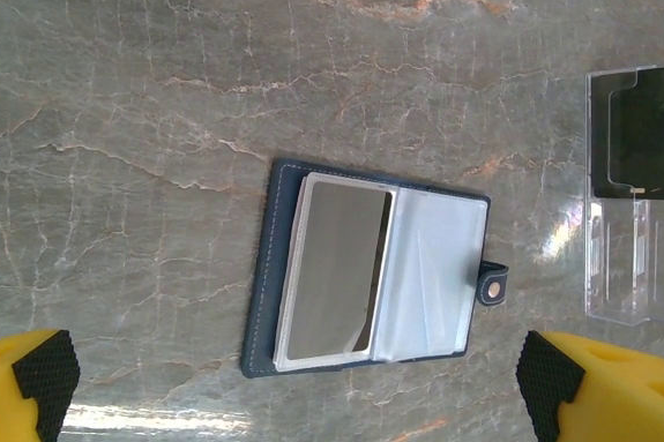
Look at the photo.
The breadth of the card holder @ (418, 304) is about 101 mm.
